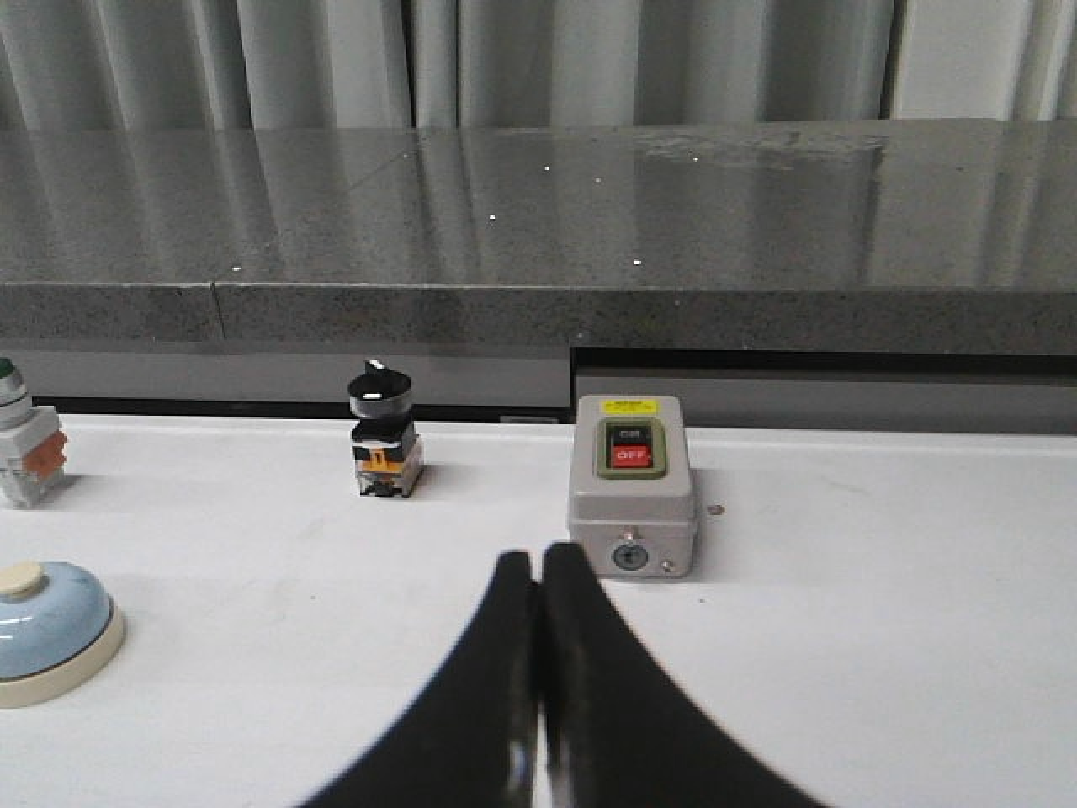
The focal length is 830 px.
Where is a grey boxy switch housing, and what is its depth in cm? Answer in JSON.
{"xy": [633, 520], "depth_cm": 37.9}
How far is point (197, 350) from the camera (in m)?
0.550
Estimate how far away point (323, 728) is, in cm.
32.6
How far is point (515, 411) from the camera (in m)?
0.550
